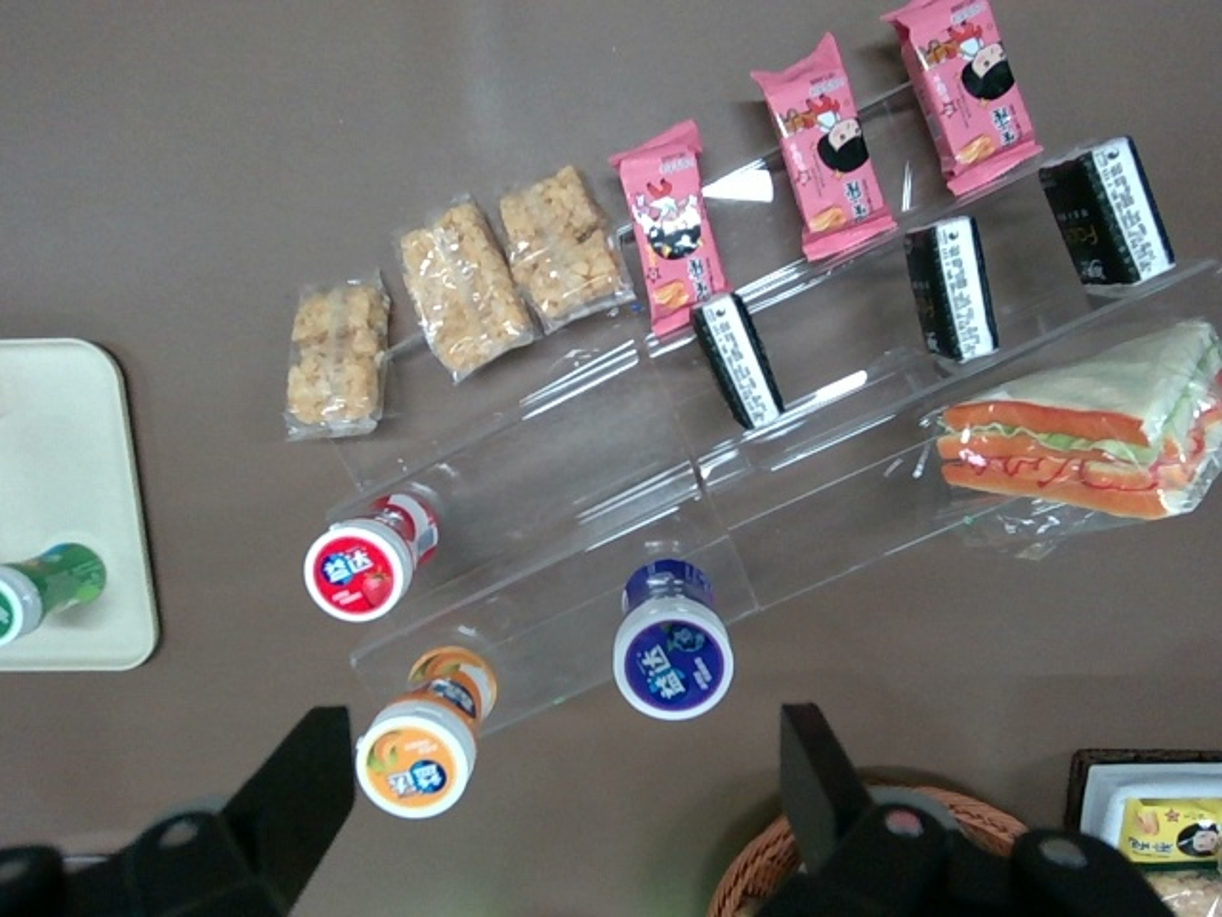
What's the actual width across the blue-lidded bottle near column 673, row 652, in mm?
Roughly 52 mm.
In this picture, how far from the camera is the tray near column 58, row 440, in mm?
Roughly 569 mm.
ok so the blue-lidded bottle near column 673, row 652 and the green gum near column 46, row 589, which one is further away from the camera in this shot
The green gum.
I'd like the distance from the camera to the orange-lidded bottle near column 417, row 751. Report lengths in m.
Roughly 0.348 m.
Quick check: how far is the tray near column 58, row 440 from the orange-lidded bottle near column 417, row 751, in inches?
Roughly 17.1 in.
